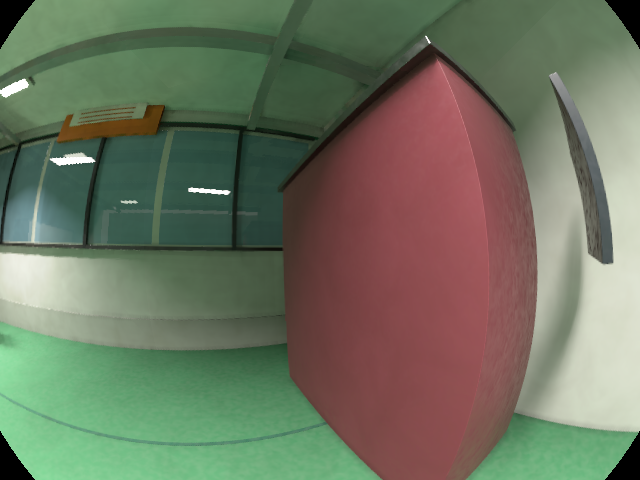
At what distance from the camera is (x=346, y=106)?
2764 mm

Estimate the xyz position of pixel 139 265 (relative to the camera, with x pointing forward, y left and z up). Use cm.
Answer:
(211.3, 220.5, -31.2)

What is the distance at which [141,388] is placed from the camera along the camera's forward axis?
118.1 centimetres

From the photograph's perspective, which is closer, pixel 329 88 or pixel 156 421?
pixel 156 421

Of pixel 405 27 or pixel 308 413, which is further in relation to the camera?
pixel 405 27

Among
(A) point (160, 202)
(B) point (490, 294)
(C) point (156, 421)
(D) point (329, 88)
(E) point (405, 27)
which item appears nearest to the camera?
(B) point (490, 294)

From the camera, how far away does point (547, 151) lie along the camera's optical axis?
73.7cm

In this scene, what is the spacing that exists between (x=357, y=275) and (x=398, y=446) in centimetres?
77.1

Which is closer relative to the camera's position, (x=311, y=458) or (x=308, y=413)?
(x=311, y=458)

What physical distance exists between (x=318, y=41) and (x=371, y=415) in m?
2.96

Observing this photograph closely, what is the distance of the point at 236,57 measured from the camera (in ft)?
5.78

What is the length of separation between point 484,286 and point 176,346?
3.03 meters

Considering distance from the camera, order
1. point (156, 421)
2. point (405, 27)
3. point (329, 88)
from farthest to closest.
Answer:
point (329, 88)
point (405, 27)
point (156, 421)

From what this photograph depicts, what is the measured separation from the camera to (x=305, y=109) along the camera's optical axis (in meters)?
2.90

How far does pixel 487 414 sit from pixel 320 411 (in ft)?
3.71

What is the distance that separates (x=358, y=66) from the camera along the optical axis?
1904mm

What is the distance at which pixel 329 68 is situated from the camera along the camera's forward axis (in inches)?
73.28

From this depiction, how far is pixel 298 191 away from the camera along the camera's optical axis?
161.7 centimetres

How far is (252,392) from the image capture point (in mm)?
1513

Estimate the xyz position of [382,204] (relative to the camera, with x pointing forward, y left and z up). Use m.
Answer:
(0.790, -0.228, 0.129)

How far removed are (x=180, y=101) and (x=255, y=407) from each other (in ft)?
11.82

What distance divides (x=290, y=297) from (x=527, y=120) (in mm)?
2154

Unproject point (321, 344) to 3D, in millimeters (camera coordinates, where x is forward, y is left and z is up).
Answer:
(1236, -9, -620)
